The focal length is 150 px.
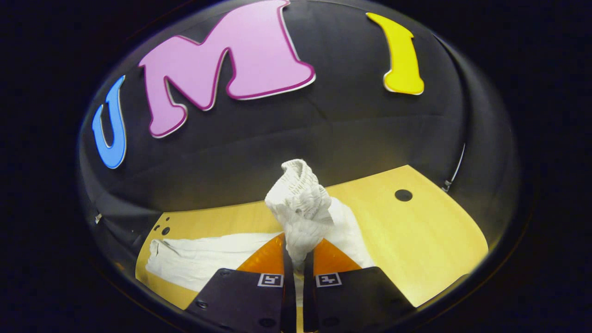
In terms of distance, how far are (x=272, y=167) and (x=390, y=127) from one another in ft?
1.167

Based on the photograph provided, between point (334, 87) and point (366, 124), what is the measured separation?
0.138 meters

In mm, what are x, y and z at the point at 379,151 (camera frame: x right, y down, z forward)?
(249, -64, 394)

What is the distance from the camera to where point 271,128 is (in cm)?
31.9

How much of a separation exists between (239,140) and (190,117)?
145mm

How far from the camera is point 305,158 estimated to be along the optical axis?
1.268ft

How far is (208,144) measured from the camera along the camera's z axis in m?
0.320

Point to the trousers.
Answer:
(300, 208)

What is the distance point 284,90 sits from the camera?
25.6 cm

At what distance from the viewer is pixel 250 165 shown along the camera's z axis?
14.95 inches

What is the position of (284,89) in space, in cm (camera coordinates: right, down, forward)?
(-2.4, -18.2, 25.4)

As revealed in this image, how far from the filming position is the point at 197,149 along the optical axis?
32.3cm

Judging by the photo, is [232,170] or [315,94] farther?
[232,170]

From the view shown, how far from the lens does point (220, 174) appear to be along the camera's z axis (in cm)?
38.5

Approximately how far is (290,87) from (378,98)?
214 millimetres

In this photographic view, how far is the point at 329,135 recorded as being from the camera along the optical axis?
347mm

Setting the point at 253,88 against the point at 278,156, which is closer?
the point at 253,88
